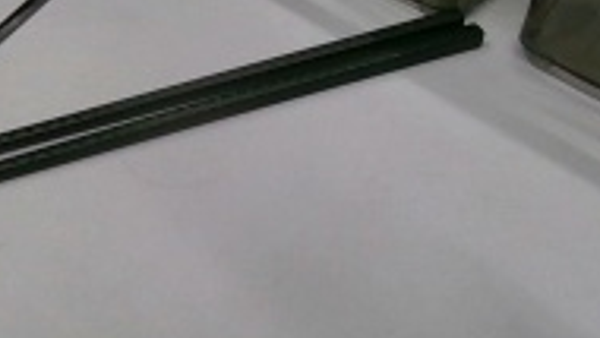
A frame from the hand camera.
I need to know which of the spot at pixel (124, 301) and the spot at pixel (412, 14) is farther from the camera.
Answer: The spot at pixel (412, 14)
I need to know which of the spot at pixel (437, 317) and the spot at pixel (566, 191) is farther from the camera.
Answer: The spot at pixel (566, 191)
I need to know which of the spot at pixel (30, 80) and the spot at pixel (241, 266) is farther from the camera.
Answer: The spot at pixel (30, 80)
